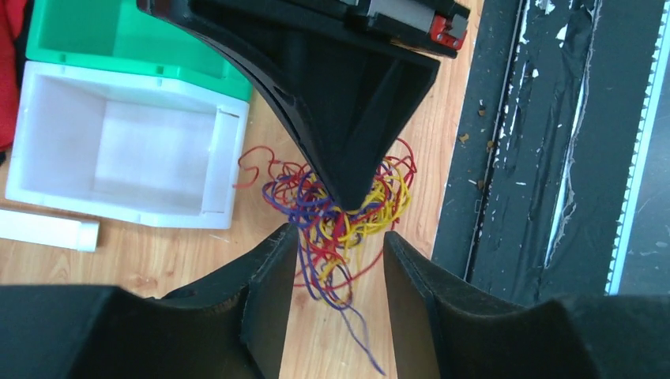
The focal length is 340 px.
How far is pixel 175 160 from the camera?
0.35 meters

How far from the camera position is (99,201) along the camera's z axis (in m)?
0.29

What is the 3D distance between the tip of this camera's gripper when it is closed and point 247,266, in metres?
0.06

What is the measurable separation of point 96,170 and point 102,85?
115 millimetres

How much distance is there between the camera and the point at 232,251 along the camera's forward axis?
347 millimetres

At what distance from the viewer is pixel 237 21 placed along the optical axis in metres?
0.09

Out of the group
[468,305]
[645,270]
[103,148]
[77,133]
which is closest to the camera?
[468,305]

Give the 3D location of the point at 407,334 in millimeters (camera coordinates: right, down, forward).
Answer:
(17, 37, 89)

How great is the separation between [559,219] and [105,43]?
483 mm

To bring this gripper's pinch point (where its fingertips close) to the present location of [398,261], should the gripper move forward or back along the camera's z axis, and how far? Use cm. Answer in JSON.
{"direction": "back", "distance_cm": 4.4}

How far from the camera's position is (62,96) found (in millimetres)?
311

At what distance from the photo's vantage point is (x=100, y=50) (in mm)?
346

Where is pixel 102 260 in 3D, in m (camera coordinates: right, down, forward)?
(-0.257, 0.072, 0.363)

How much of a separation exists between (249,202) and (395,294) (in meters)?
0.26

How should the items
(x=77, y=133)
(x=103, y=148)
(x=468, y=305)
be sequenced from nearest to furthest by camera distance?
(x=468, y=305) < (x=77, y=133) < (x=103, y=148)

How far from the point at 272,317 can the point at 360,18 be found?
0.300 feet

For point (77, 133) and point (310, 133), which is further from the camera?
point (77, 133)

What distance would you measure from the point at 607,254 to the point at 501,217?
0.317 ft

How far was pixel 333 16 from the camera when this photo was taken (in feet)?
0.33

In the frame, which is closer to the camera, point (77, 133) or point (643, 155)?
point (643, 155)

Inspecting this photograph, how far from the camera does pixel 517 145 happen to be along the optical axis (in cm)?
32.0

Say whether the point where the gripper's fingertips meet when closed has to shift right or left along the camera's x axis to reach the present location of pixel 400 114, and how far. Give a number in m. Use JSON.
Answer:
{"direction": "right", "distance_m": 0.026}

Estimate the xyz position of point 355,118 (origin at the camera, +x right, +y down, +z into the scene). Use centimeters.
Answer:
(0.6, -2.9, 13.5)

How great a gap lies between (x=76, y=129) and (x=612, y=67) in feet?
1.68

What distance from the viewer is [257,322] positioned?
82 mm

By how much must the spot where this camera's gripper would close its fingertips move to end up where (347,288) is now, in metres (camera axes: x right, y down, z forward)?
(0.007, 0.075, 0.184)

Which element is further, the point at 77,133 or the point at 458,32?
the point at 77,133
